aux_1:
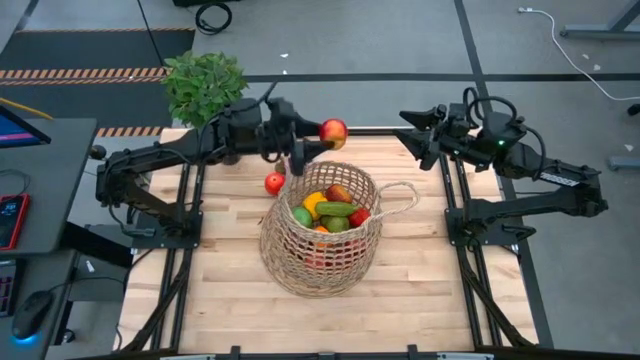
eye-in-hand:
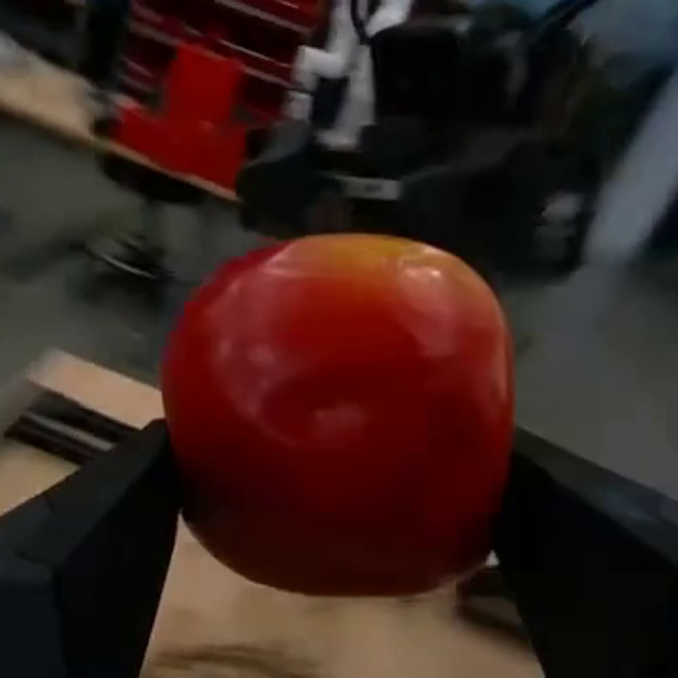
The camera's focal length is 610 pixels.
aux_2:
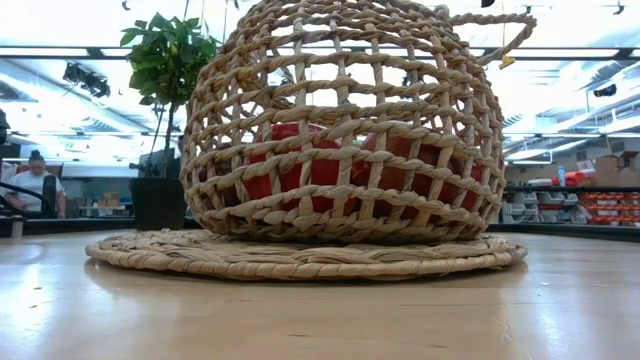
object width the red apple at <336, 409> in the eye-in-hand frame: 0.049m.
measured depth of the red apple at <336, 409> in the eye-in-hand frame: 0.078m.
